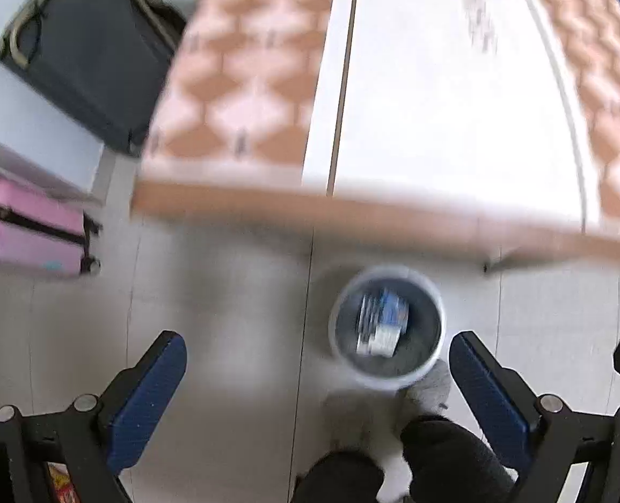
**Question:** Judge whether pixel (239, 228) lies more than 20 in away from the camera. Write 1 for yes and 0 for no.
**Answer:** 1

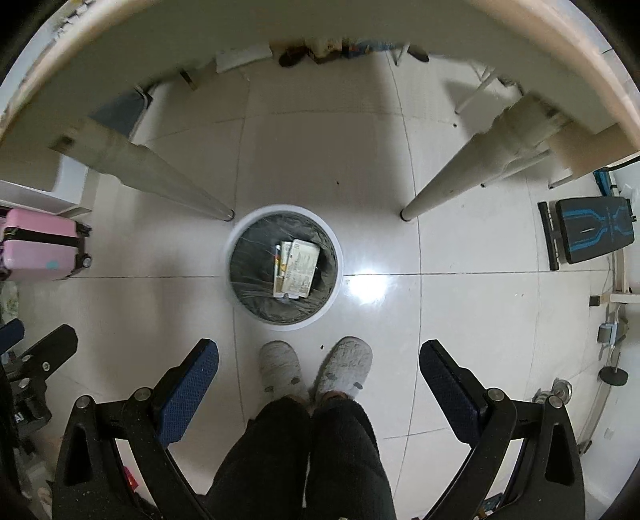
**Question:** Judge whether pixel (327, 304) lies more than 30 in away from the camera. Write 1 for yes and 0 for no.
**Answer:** 0

